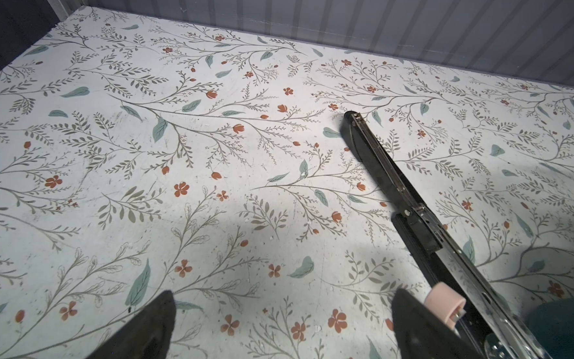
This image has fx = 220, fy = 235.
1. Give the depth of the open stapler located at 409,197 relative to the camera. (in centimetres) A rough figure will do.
24 centimetres
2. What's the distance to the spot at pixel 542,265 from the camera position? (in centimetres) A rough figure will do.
25 centimetres
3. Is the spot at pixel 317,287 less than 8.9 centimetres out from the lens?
no
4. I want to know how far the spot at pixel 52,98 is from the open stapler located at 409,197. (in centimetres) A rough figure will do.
45 centimetres
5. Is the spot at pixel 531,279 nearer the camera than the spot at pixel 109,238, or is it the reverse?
the spot at pixel 109,238
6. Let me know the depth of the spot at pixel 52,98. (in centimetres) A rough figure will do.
28 centimetres
